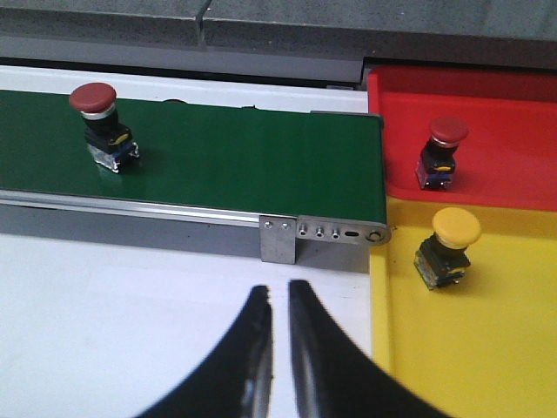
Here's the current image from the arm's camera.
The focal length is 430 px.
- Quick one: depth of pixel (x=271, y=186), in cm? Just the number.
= 39.2
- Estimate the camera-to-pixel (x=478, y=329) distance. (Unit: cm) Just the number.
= 36.8
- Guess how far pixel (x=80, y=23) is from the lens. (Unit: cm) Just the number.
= 59.0
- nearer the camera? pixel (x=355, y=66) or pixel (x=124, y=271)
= pixel (x=124, y=271)
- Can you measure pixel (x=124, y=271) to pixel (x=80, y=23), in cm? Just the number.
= 37.5
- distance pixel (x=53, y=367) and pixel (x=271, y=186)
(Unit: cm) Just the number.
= 23.4
